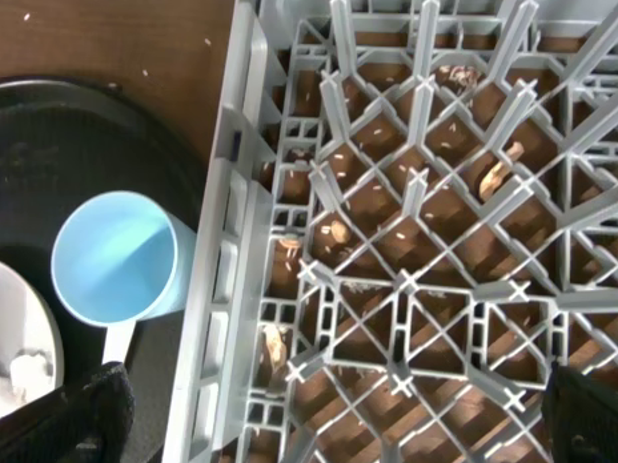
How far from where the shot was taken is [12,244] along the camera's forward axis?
360 mm

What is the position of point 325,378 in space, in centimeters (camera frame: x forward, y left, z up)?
(30.0, -1.2, -10.2)

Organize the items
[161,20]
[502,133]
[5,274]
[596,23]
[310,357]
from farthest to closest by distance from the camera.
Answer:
[161,20] > [5,274] > [596,23] > [502,133] > [310,357]

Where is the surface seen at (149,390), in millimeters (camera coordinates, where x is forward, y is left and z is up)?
(317, 114, -115)

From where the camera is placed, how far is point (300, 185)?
32.2 centimetres

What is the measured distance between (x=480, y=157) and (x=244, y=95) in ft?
0.560

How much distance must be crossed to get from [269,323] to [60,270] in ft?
0.426

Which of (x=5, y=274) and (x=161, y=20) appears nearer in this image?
(x=5, y=274)

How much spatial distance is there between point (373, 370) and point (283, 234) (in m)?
0.113

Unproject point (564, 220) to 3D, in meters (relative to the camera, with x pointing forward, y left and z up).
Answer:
(0.275, -0.168, 0.007)

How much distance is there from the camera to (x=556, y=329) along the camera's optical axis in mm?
267

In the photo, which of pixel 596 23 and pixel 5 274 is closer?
pixel 596 23

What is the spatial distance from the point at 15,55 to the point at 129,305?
27.8 cm

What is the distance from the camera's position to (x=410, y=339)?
0.287 metres

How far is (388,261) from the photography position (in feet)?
1.006

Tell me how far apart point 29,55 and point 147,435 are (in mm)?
342

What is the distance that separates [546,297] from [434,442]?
4.74 inches

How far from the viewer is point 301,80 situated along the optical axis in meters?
0.339

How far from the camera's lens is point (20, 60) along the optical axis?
39.7 cm

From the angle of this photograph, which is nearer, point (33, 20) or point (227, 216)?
point (227, 216)

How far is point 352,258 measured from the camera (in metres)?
0.294

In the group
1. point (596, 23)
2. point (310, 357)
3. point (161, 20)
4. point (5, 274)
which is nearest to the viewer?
point (310, 357)

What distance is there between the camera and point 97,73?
38.0 cm
